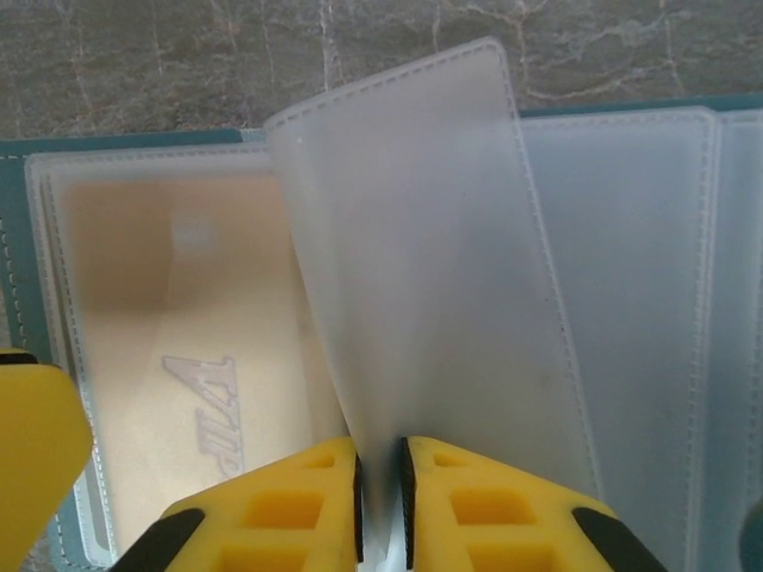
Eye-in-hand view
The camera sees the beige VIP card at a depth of 10 cm.
